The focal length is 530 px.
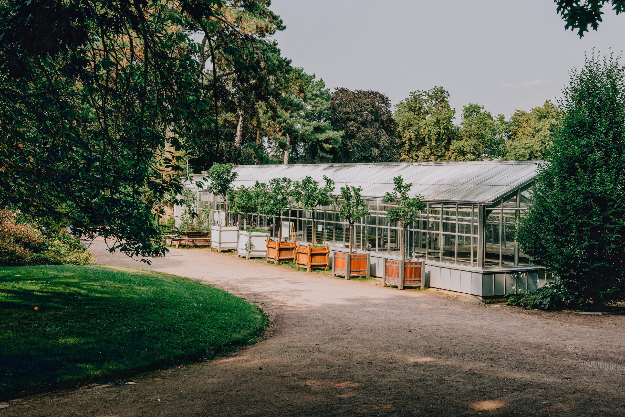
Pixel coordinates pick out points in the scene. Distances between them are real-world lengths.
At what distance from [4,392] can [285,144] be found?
49.9 meters

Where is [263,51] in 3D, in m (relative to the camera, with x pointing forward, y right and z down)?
(24.50, -2.28, -7.25)

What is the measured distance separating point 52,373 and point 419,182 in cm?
1683

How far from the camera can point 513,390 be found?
7418 mm

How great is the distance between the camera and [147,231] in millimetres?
9258

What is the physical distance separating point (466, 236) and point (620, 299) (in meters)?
4.88

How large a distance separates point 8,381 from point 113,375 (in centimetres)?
147

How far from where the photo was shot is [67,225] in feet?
33.0

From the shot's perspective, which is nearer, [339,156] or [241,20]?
[241,20]

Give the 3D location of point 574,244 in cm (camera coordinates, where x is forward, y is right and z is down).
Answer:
(1587, 784, 108)

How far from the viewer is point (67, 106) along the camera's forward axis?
339 inches

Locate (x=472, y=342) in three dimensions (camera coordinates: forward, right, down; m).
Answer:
(10.95, 3.30, 2.77)

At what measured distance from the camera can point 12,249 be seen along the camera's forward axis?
16.4 metres

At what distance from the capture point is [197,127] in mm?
8508

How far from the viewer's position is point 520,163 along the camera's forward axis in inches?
792

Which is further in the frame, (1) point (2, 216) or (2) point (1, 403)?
(1) point (2, 216)

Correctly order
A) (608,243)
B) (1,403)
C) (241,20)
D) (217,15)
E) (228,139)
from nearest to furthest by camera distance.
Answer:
(1,403)
(217,15)
(608,243)
(241,20)
(228,139)

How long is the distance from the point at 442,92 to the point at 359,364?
57.9 meters

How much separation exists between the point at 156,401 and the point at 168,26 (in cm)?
581

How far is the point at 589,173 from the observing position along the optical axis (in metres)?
15.8

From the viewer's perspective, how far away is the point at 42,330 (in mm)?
9305

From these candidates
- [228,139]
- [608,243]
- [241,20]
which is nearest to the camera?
[608,243]
